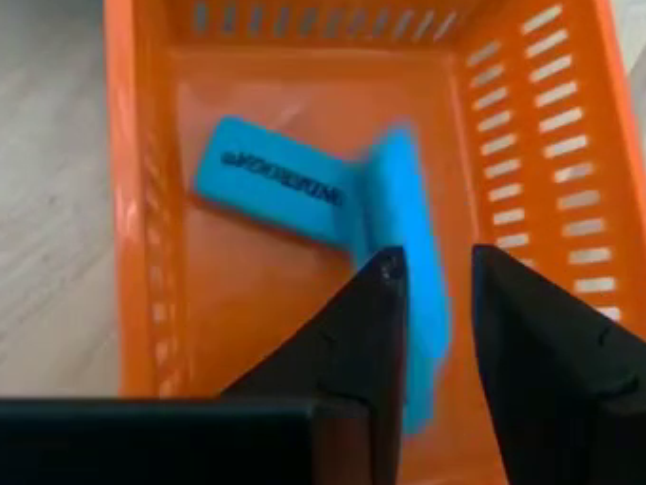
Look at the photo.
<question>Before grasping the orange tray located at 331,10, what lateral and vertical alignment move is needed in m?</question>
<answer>Left: 0.022m, up: 0.037m.</answer>
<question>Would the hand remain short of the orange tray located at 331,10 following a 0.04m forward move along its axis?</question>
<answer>Yes.</answer>
